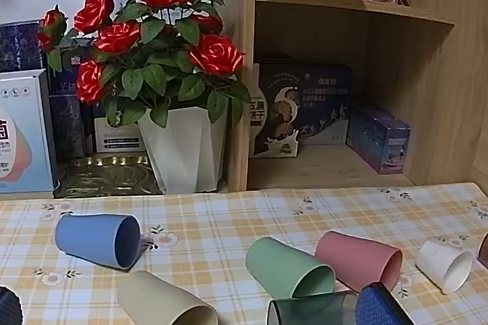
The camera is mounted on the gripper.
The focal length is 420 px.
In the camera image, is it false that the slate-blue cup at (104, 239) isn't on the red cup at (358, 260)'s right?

No

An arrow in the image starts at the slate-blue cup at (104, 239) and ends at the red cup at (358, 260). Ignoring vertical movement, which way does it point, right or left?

Right

